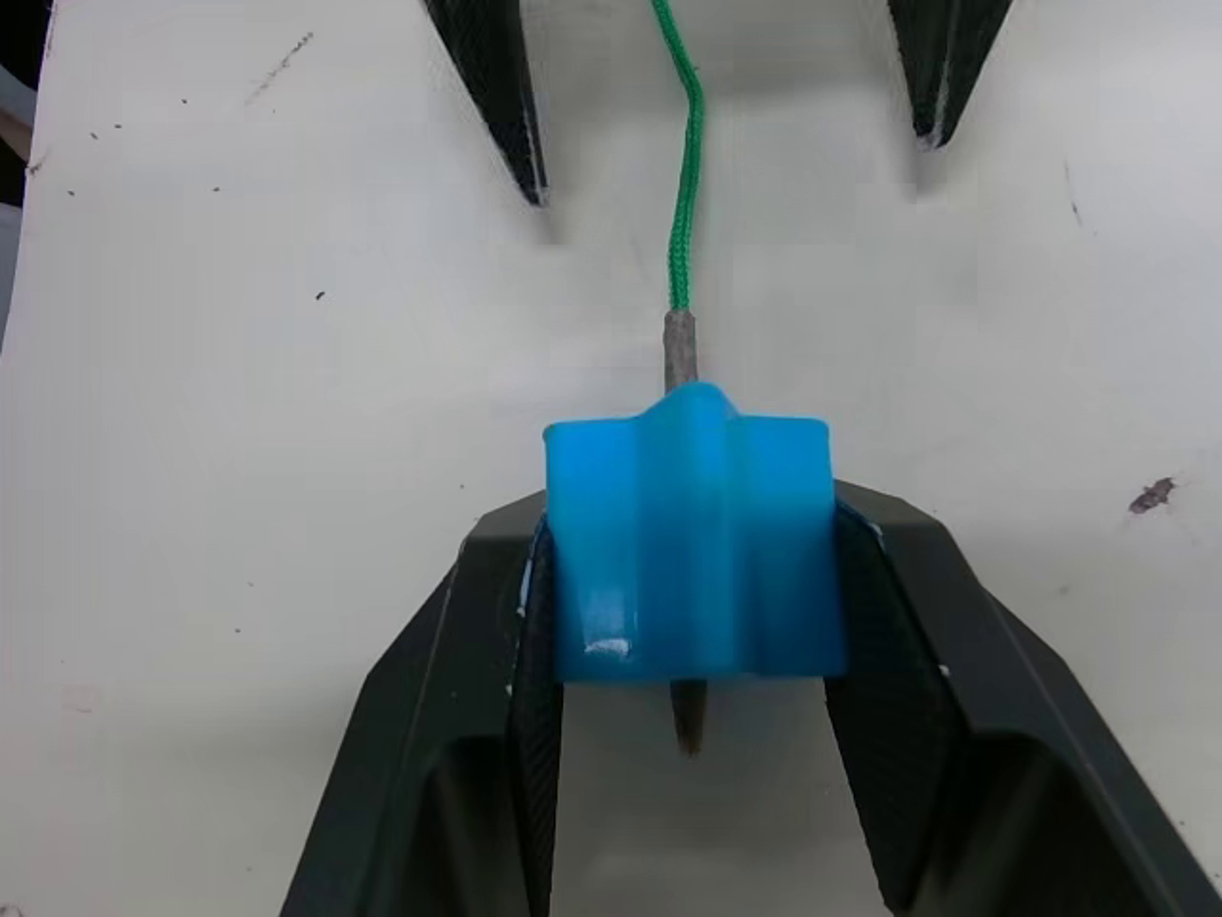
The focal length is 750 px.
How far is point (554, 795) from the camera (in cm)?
7.8
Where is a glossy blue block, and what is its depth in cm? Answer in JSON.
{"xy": [690, 507], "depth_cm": 7.6}
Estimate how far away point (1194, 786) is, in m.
0.09
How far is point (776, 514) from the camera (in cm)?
8.0
